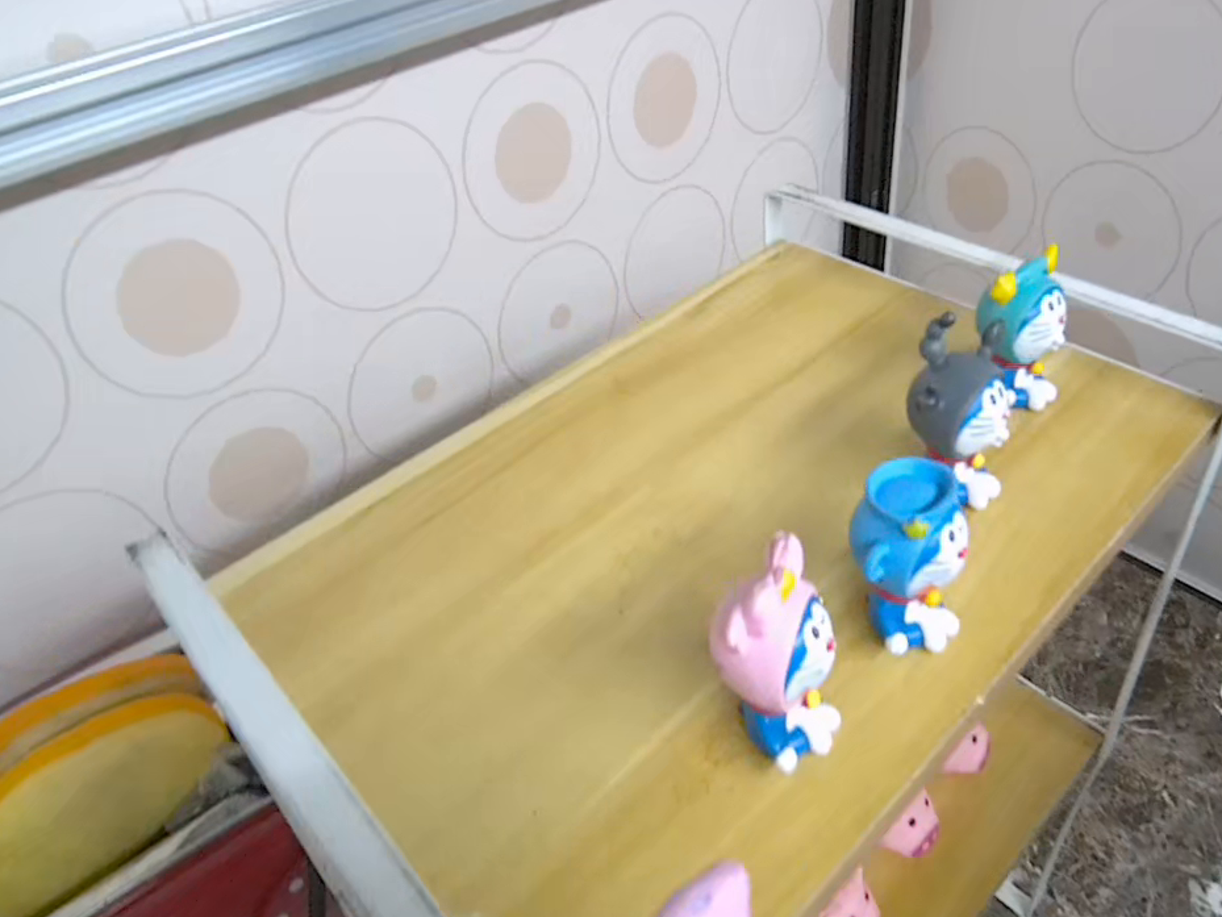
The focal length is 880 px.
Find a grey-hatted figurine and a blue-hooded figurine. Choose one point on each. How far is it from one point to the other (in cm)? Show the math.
Grey-hatted figurine: at (959, 399), depth ≈ 24.8 cm
Blue-hooded figurine: at (906, 525), depth ≈ 20.9 cm
Difference across the image ≈ 4.0 cm
Depth difference = 24.8 - 20.9 = 3.9 cm
Distance = √(difference across the image² + depth difference²) = √(4.0² + 3.9²) = 5.6 cm
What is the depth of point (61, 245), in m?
0.408
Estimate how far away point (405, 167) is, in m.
0.507
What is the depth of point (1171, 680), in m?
0.618
